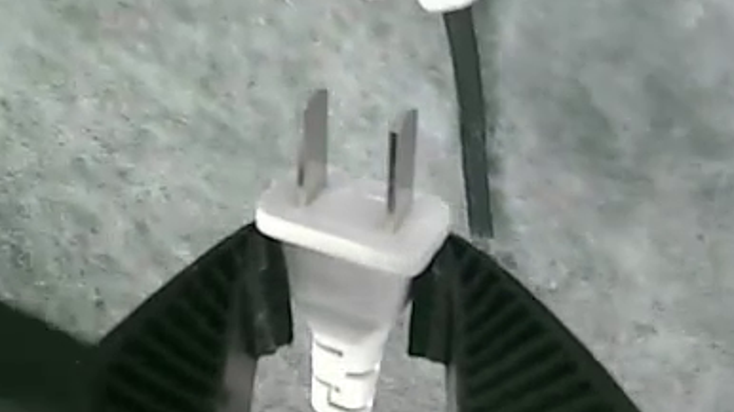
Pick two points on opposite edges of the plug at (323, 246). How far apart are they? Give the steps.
True size ≈ 2.2 cm
Edges: (256, 217), (409, 283)
Size in the image = √((409 - 256)² + (283 - 217)²) = 167 px
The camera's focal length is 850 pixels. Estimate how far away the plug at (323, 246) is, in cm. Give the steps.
Distance = focal length × true size / size in the image = 850 × 2.2 / 167 = 11.2 cm
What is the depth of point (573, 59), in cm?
15.9
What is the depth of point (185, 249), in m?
0.207
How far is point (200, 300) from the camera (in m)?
0.105
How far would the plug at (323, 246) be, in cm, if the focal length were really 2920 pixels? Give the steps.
Distance = focal length × true size / size in the image = 2920 × 2.2 / 167 = 38.5 cm
